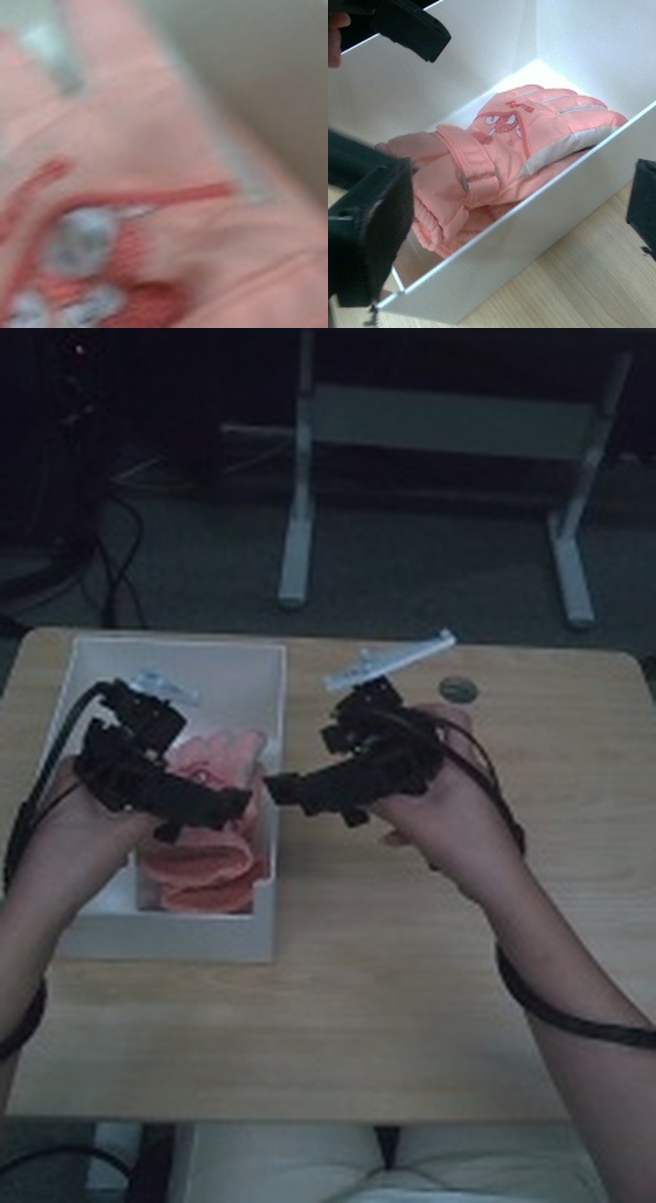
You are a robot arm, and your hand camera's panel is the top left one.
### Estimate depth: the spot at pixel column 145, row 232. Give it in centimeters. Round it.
About 17 centimeters.

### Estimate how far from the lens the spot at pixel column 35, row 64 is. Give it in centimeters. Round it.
21 centimeters.

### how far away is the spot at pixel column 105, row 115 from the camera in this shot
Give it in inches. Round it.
7 inches, roughly.

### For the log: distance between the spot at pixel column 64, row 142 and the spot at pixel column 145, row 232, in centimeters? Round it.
About 3 centimeters.

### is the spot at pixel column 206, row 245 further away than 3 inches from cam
Yes

